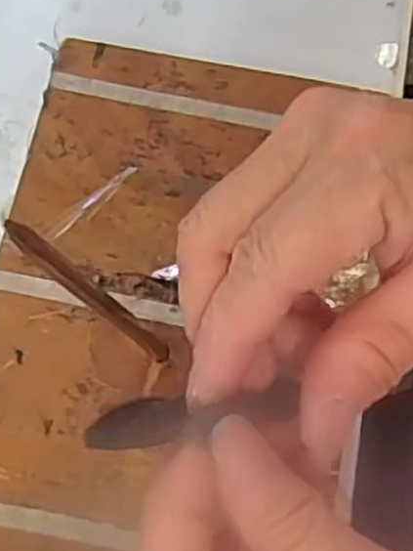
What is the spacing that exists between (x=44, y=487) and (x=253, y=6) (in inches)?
10.67

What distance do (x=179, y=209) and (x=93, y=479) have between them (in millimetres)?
130

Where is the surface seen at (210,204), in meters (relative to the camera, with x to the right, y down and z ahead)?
(0.001, -0.018, 0.190)

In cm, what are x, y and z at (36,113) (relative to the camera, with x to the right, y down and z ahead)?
(-9.1, -8.7, 41.0)

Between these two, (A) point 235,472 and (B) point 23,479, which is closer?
(A) point 235,472

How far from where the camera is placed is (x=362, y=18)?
42.0 centimetres

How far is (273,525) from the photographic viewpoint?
179 mm

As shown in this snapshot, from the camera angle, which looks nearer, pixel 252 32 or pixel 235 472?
pixel 235 472

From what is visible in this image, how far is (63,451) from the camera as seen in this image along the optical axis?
0.363 meters

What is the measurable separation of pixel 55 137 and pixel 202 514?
261mm

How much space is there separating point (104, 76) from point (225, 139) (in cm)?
7.3

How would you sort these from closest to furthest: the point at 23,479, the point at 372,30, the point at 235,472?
the point at 235,472
the point at 23,479
the point at 372,30

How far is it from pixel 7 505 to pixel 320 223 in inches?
9.70

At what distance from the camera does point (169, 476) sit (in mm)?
182

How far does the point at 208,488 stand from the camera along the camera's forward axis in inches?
7.09

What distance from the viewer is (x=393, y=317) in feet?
0.605

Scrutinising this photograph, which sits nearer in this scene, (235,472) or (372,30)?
(235,472)

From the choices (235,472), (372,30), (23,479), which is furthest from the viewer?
(372,30)

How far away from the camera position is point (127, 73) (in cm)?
40.2

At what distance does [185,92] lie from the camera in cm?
39.9

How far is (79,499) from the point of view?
14.12 inches

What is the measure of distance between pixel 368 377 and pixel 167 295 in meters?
0.201

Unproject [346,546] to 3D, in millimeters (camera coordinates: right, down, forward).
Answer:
(31, 58, 180)
